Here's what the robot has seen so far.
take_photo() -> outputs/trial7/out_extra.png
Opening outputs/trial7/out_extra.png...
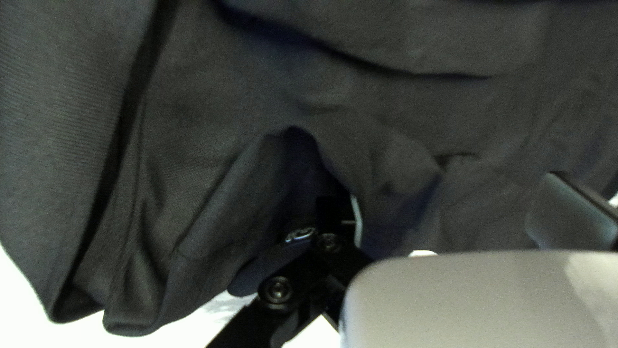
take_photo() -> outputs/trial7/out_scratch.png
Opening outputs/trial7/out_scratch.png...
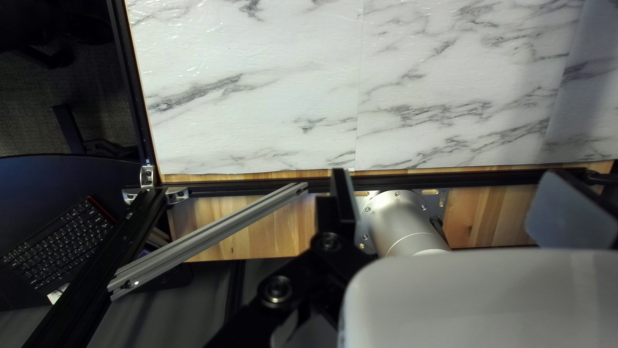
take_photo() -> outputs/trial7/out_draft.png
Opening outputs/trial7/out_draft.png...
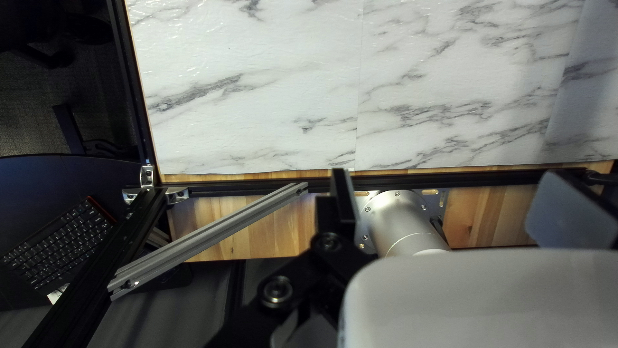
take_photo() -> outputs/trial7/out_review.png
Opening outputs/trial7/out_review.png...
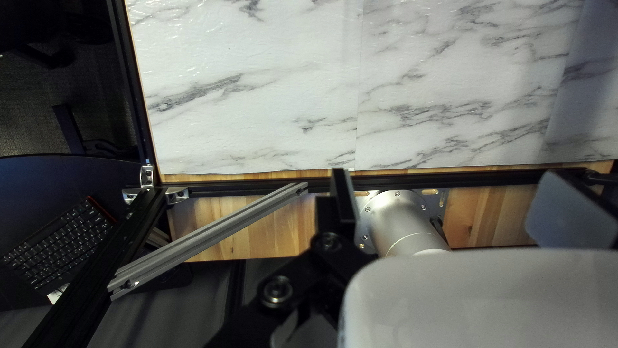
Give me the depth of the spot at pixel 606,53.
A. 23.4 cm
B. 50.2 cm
B.
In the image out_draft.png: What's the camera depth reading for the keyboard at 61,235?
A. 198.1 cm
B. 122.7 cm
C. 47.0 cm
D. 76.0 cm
D.
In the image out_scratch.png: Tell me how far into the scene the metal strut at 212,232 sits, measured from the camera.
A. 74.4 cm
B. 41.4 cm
B.
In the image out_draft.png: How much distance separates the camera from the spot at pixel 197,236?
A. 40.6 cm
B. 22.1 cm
A.
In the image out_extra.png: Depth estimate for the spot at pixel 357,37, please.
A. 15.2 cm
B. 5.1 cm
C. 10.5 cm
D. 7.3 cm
A.
